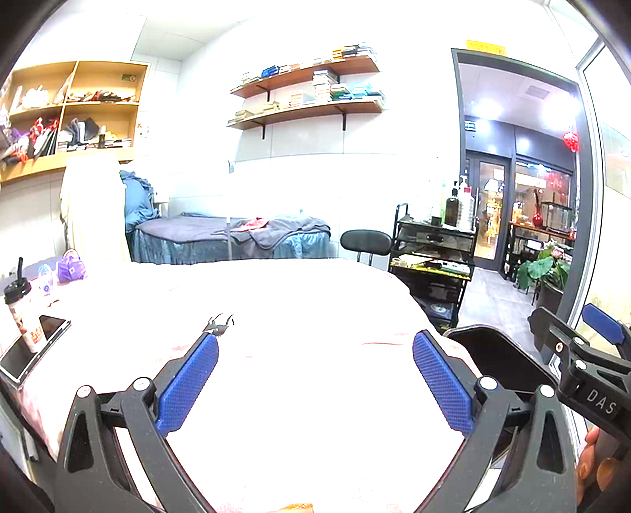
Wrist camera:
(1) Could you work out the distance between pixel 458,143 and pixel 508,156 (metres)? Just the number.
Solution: 3.45
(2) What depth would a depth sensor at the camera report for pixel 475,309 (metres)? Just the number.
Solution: 2.22
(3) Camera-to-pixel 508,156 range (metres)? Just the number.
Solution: 2.98
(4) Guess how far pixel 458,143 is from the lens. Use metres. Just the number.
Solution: 1.09
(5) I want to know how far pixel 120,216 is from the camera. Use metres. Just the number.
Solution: 1.15
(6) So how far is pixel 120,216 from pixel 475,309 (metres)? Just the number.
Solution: 3.29
